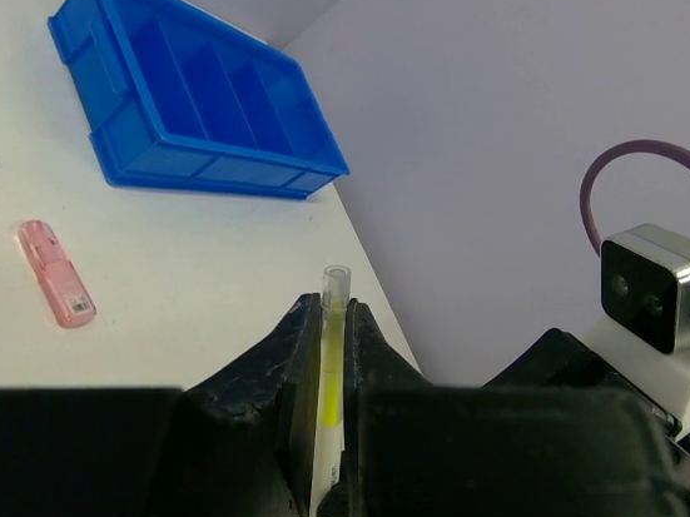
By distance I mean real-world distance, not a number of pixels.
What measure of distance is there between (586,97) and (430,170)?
0.253 m

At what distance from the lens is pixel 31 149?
15.74 inches

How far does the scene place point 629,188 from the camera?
677 mm

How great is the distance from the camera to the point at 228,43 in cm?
61.5

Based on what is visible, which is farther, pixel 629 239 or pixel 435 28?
pixel 435 28

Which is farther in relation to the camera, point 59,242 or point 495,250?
point 495,250

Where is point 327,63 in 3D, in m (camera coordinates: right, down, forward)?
(-0.032, -0.355, 0.890)

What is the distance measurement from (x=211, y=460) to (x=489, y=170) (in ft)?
2.546

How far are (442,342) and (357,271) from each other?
7.57 inches

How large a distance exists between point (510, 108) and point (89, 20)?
572mm

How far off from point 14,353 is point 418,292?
2.020 feet

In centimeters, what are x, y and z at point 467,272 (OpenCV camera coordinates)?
(19.9, 2.2, 79.2)

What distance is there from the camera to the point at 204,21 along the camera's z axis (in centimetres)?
56.3

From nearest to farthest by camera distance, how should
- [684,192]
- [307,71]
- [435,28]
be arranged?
[684,192] → [435,28] → [307,71]

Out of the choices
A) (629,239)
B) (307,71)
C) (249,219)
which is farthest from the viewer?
(307,71)

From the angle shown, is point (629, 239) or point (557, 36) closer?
point (629, 239)

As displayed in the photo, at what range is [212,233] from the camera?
535mm

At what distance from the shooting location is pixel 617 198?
2.246 feet

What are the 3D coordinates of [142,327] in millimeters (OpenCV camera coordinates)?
(-168, 57, 410)

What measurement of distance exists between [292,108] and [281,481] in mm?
721

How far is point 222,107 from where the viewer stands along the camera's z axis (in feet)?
1.945

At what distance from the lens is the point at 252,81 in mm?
669

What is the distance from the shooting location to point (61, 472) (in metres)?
0.031
